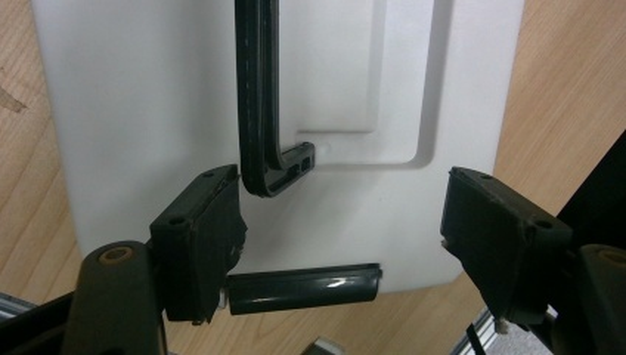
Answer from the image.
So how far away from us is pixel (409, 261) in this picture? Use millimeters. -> In camera coordinates, pixel (409, 261) has a depth of 156 mm.
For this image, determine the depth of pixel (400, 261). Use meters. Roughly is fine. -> From where the picture was taken, pixel (400, 261) is about 0.16 m away.
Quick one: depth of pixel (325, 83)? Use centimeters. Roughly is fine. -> The camera is separated from pixel (325, 83) by 13 cm.
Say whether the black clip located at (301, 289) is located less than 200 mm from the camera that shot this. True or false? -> True.
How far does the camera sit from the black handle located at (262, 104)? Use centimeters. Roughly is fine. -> The camera is separated from the black handle located at (262, 104) by 8 cm.
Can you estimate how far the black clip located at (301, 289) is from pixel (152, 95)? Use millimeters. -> The real-world distance between pixel (152, 95) and the black clip located at (301, 289) is approximately 102 mm.
